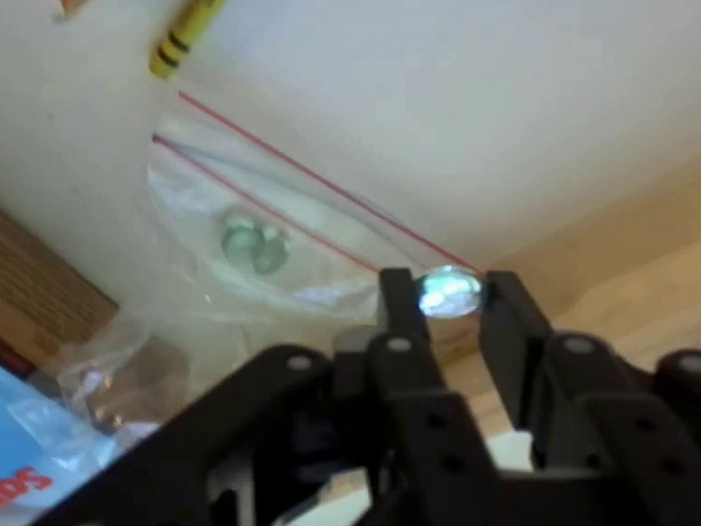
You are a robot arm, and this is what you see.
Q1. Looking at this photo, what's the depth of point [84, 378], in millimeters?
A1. 258

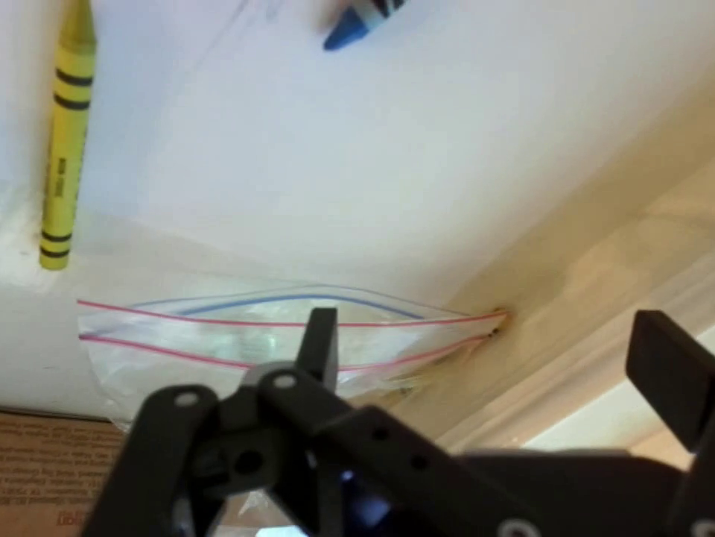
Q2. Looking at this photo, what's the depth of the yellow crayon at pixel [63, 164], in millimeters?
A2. 145

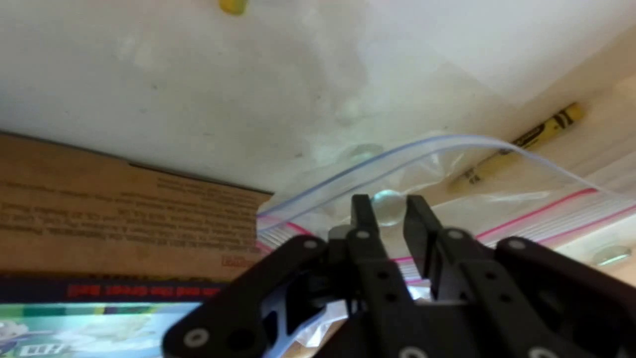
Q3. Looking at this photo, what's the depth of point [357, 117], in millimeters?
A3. 172

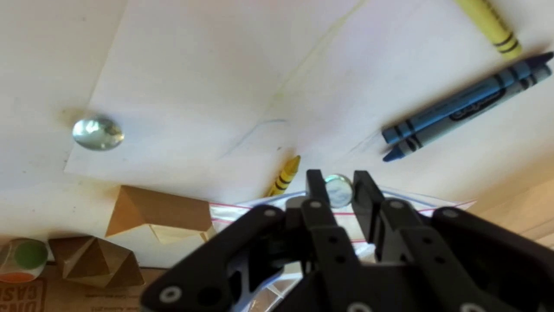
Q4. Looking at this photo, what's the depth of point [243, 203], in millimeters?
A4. 207

